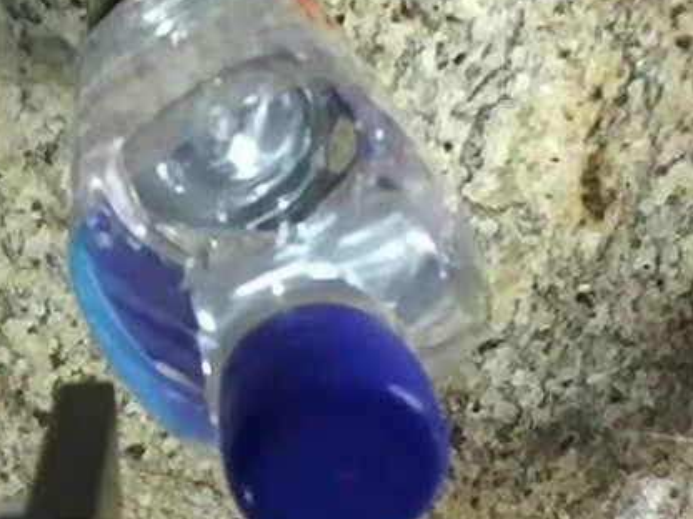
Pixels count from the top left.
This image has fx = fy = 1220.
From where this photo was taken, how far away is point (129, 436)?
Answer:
It's about 0.508 m away.
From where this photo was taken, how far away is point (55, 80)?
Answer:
It's about 0.436 m away.
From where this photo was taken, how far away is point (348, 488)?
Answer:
It's about 0.160 m away.
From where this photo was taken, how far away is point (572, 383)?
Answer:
It's about 0.535 m away.
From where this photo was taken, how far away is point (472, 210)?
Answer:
It's about 0.489 m away.
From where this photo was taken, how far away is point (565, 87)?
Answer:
It's about 0.473 m away.
